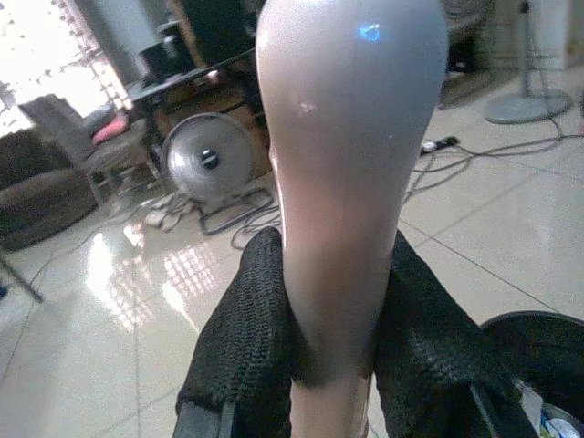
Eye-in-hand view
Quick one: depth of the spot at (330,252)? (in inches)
2.3 in
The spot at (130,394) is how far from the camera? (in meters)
1.073 m
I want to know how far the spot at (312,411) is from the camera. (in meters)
0.084 m
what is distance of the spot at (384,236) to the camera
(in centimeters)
6.1 cm
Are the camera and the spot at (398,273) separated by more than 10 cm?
nope
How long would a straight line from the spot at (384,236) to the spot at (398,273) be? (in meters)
0.017 m
